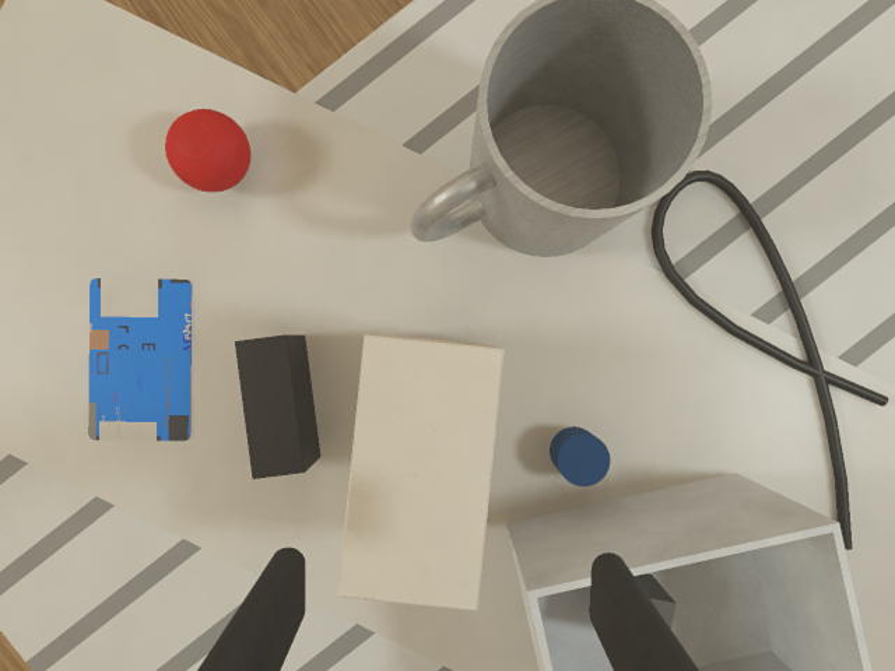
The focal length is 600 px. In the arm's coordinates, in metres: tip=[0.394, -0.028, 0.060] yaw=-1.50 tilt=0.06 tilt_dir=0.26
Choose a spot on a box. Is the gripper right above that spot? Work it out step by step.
Box: at (421, 471)
Spot straight below the gripper: (448, 511)
Error right in the picture ≈ -0.010 m
Error up in the picture ≈ 0.014 m
Picture right, in the arm's axes = (cos(yaw), sin(yaw)) = (cos(-1.50), sin(-1.50)) = (0.071, -0.997)
Picture up, in the arm's axes = (-sin(yaw), cos(yaw)) = (0.997, 0.071)
Move = error right * picture right + error up * picture up = -0.010 * (0.071, -0.997) + 0.014 * (0.997, 0.071) = (0.013, 0.011) m
Target = tip + move = (0.394, -0.028) + (0.013, 0.011) = (0.407, -0.017) m
Distance to move = sqrt(0.013^2 + 0.011^2) = 0.017 m
Lined up (within 0.02 m)? 0.017 < 0.02, so yes
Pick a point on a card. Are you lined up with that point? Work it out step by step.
Card: at (140, 359)
Spot straight below the gripper: (448, 511)
Error right in the picture ≈ -0.165 m
Error up in the picture ≈ 0.047 m
Picture right, in the arm's axes = (cos(yaw), sin(yaw)) = (cos(-1.50), sin(-1.50)) = (0.071, -0.997)
Picture up, in the arm's axes = (-sin(yaw), cos(yaw)) = (0.997, 0.071)
Move = error right * picture right + error up * picture up = -0.165 * (0.071, -0.997) + 0.047 * (0.997, 0.071) = (0.035, 0.168) m
Target = tip + move = (0.394, -0.028) + (0.035, 0.168) = (0.429, 0.140) m
Distance to move = sqrt(0.035^2 + 0.168^2) = 0.172 m
Lined up (within 0.02 m)? 0.172 >= 0.02, so no
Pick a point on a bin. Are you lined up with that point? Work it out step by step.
Bin: at (716, 597)
Spot straight below the gripper: (448, 511)
Error right in the picture ≈ 0.142 m
Error up in the picture ≈ -0.071 m
Picture right, in the arm's axes = (cos(yaw), sin(yaw)) = (cos(-1.50), sin(-1.50)) = (0.071, -0.997)
Picture up, in the arm's axes = (-sin(yaw), cos(yaw)) = (0.997, 0.071)
Move = error right * picture right + error up * picture up = 0.142 * (0.071, -0.997) + (-0.071) * (0.997, 0.071) = (-0.061, -0.147) m
Target = tip + move = (0.394, -0.028) + (-0.061, -0.147) = (0.333, -0.175) m
Distance to move = sqrt((-0.061)^2 + (-0.147)^2) = 0.159 m
Lined up (within 0.02 m)? 0.159 >= 0.02, so no
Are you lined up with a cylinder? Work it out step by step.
Cylinder: at (579, 456)
Spot straight below the gripper: (448, 511)
Error right in the picture ≈ 0.065 m
Error up in the picture ≈ 0.005 m
Picture right, in the arm's axes = (cos(yaw), sin(yaw)) = (cos(-1.50), sin(-1.50)) = (0.071, -0.997)
Picture up, in the arm's axes = (-sin(yaw), cos(yaw)) = (0.997, 0.071)
Move = error right * picture right + error up * picture up = 0.065 * (0.071, -0.997) + 0.005 * (0.997, 0.071) = (0.010, -0.064) m
Target = tip + move = (0.394, -0.028) + (0.010, -0.064) = (0.404, -0.092) m
Distance to move = sqrt(0.010^2 + (-0.064)^2) = 0.065 m
Lined up (within 0.02 m)? 0.065 >= 0.02, so no
